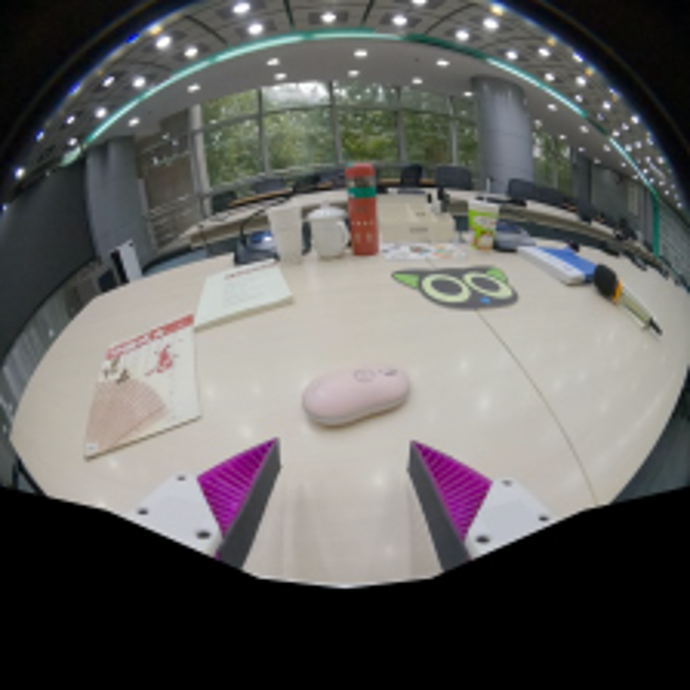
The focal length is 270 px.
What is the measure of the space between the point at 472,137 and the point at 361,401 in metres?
6.567

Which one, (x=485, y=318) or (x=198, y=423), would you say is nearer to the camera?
(x=198, y=423)

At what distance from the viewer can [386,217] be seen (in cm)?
69.5

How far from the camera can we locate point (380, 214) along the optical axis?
698 millimetres

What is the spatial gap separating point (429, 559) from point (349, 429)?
138 millimetres

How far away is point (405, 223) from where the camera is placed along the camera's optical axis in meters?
0.663

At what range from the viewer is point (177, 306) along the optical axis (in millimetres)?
501

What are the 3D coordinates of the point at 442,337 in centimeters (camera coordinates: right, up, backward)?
(12.7, 0.9, -34.0)

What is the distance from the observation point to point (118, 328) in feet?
1.531

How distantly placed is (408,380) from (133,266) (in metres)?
4.590

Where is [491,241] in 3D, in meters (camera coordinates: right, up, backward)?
(0.377, 0.264, -0.587)

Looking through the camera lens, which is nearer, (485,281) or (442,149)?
(485,281)

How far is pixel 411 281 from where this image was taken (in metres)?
0.477

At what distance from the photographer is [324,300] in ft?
1.463

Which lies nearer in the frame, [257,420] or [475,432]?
[475,432]

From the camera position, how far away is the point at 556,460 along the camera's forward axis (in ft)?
0.566

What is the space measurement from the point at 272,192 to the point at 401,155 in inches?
115.44

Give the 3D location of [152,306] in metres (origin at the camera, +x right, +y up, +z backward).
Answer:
(-0.469, 0.091, -0.526)

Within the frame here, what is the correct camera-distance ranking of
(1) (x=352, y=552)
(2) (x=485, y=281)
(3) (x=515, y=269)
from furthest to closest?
(3) (x=515, y=269) > (2) (x=485, y=281) > (1) (x=352, y=552)

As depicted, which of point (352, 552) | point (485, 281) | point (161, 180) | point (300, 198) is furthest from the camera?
point (161, 180)

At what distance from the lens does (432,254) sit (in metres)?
0.602

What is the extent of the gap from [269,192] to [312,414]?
392.5 centimetres

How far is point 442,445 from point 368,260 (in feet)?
1.529
